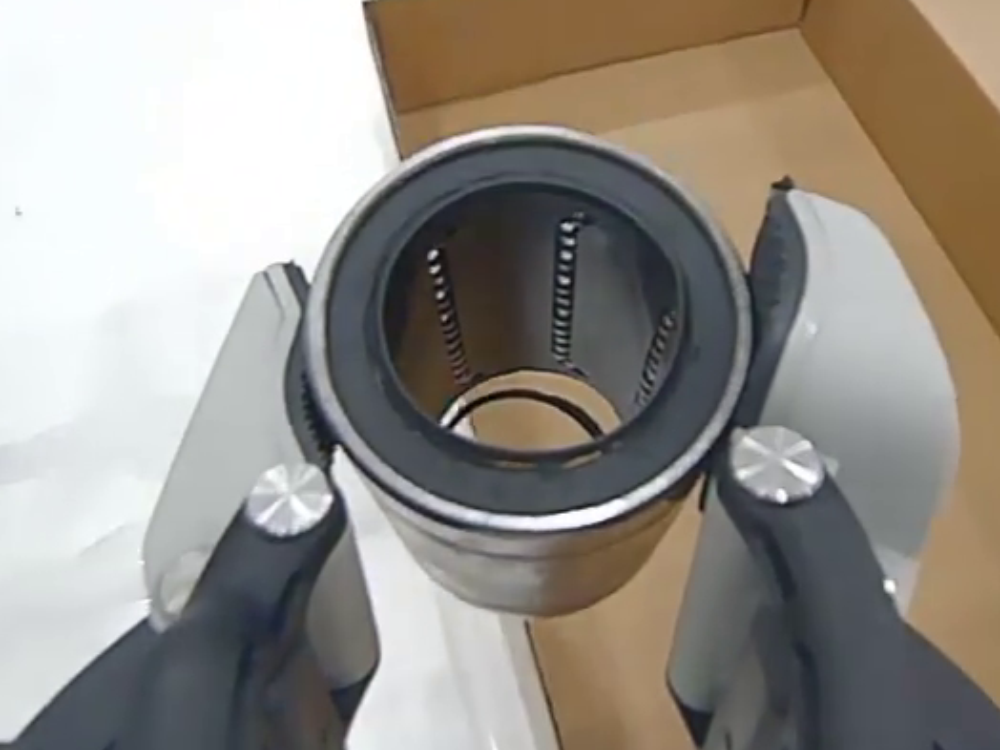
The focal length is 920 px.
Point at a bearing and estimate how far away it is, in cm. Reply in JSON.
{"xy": [520, 537], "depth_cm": 9.7}
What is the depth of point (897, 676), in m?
0.072
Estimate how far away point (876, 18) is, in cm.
37.9
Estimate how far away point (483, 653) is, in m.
0.283
